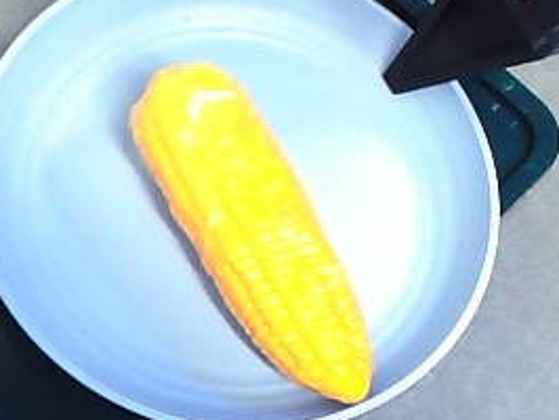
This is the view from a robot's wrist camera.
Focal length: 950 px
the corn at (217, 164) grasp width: 4.8cm
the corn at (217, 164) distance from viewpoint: 36.7cm
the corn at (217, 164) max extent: 15.1cm
